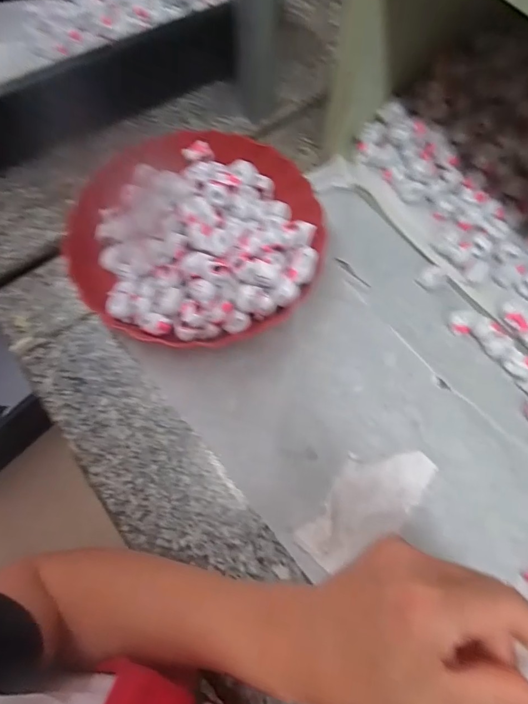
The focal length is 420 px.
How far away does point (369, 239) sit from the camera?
17.81 inches

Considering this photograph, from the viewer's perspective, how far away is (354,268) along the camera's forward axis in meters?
0.443

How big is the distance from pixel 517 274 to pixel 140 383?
0.379 metres

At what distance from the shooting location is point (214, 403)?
392 mm

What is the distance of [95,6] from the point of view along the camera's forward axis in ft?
1.638

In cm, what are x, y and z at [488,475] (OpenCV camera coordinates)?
(19.9, 11.0, 37.2)

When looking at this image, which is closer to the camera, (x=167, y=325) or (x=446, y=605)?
(x=446, y=605)

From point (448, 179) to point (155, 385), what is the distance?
14.64 inches

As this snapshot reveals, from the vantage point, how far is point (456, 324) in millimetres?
414

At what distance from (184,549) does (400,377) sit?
0.810ft

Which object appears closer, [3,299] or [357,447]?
[357,447]

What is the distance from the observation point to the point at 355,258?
0.446 meters

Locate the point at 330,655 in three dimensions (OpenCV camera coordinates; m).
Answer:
(0.030, 0.135, 0.188)

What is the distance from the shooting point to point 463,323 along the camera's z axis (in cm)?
41.1

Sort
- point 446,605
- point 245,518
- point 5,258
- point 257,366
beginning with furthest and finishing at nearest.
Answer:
point 5,258 > point 257,366 > point 245,518 > point 446,605

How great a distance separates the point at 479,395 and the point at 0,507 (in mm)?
1255

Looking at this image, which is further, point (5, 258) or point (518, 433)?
point (5, 258)

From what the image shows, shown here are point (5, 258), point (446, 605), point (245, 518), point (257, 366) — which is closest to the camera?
point (446, 605)

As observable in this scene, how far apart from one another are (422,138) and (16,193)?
0.444 meters

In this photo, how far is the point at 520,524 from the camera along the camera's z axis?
36.0cm

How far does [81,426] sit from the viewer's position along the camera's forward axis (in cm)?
38.8

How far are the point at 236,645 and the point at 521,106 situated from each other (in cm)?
54.5

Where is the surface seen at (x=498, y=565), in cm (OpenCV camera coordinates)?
(19.3, 17.5, 34.7)
